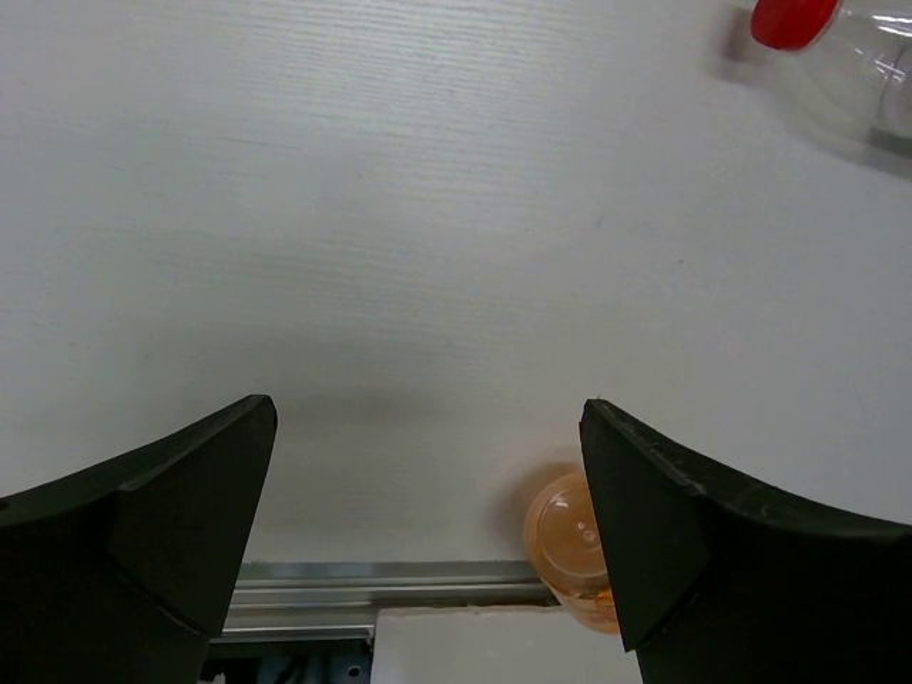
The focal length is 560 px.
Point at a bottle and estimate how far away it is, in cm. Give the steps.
Location: (562, 530)
Endpoints: (549, 485), (581, 622)
Size in pixels = √((581 - 549)² + (622 - 485)²) = 141 px
Real size ≈ 7.2 cm
Depth = focal length · real size / size in pixels = 560 · 7.2 / 141 = 28.6 cm
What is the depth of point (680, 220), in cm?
28.8
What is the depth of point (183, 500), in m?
0.100
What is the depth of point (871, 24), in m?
0.275
